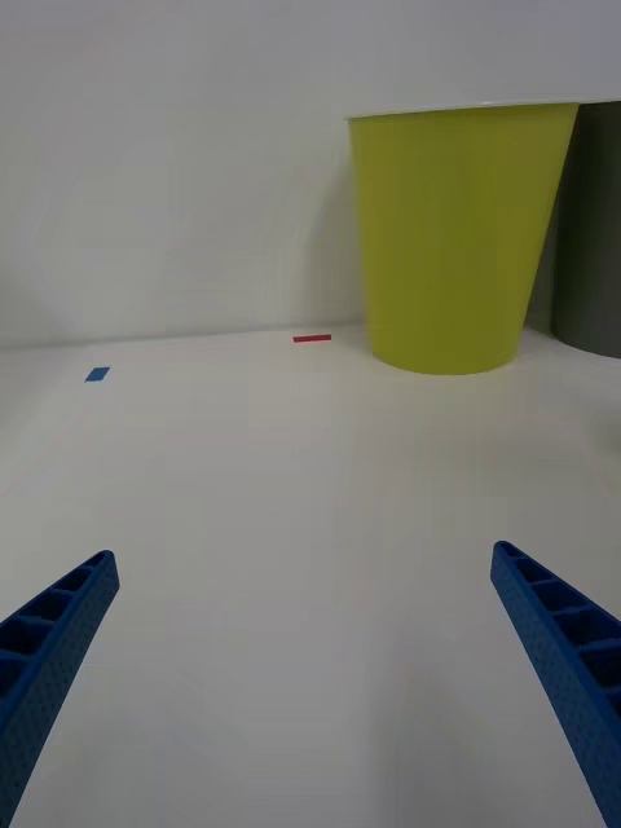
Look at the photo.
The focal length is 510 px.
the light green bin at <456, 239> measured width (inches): 6.8
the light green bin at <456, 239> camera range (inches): 17.2
